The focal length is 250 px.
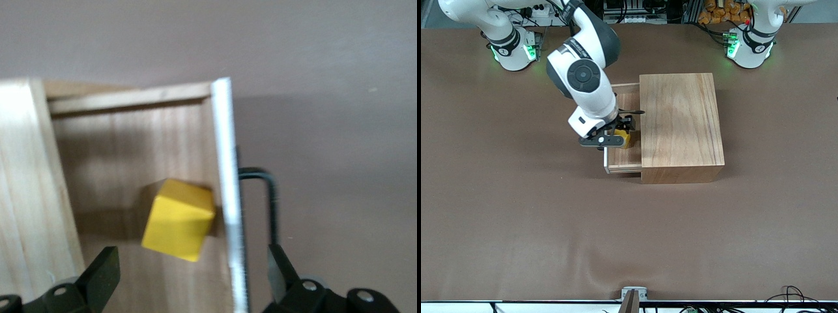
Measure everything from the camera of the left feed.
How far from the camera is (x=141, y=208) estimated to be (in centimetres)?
21.6

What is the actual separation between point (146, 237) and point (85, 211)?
0.241 ft

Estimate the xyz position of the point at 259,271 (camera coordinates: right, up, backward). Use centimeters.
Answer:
(7.9, -18.2, -40.1)

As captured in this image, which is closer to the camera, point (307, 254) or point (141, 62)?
point (141, 62)

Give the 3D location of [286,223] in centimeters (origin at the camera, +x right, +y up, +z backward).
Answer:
(11.5, -10.0, -37.9)

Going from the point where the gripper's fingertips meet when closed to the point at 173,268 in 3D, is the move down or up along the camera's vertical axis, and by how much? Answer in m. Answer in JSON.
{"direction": "down", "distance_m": 0.040}

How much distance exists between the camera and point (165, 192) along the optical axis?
18.4cm

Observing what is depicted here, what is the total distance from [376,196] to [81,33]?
18.56 inches

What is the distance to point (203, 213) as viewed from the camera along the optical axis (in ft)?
0.582

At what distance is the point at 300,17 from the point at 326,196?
0.244 meters

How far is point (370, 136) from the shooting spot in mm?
339

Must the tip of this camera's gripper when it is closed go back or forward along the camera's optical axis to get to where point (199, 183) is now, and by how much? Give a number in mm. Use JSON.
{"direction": "forward", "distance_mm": 43}

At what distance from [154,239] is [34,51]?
0.342m

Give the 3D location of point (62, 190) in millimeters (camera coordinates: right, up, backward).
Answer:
(-88, -20, -148)

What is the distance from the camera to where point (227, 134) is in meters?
0.165

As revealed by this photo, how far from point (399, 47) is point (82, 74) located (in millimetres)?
420

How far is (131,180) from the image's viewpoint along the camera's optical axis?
211mm

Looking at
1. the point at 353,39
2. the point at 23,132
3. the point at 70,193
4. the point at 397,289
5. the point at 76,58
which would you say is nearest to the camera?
the point at 23,132

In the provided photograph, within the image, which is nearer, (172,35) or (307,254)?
(172,35)

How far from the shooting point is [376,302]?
0.091m

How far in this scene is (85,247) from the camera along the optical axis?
22.9cm

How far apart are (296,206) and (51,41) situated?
42.1 cm

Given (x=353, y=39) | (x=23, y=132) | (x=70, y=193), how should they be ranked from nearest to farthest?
(x=23, y=132) < (x=70, y=193) < (x=353, y=39)

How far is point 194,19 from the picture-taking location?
32.9 cm

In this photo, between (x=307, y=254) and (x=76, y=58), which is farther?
(x=307, y=254)

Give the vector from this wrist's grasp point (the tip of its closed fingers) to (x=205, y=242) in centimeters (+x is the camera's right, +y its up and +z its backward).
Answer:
(0.6, -1.3, -5.2)

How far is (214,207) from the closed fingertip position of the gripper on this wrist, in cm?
4.5
